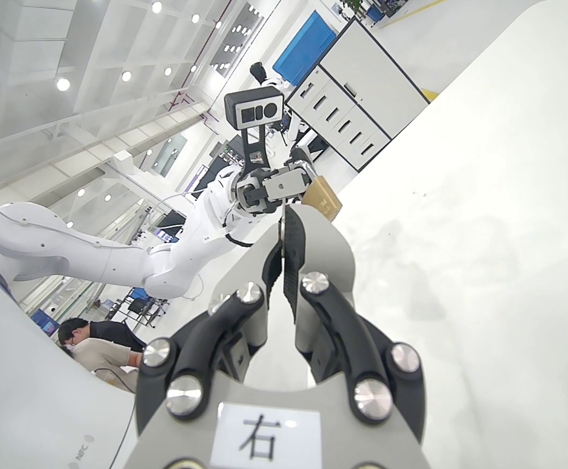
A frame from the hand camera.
Give me the depth of the spot at pixel [129, 159]. 5404mm
Give me the depth of the spot at pixel [52, 358]. 321mm
Give me the depth of the spot at pixel [29, 257]. 393mm
